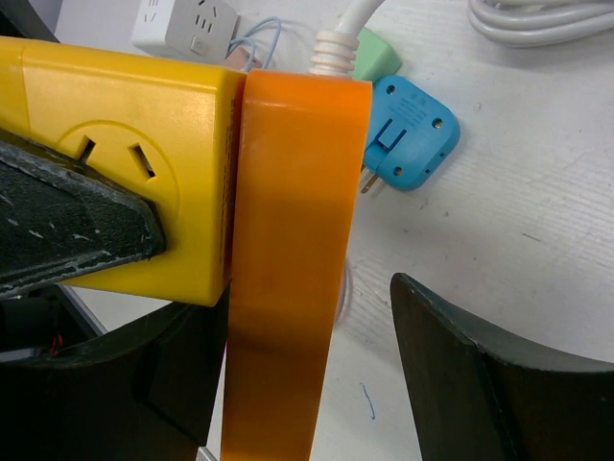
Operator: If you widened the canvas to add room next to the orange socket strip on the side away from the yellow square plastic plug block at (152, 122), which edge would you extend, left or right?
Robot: right
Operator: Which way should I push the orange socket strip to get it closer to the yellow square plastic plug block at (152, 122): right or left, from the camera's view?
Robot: left
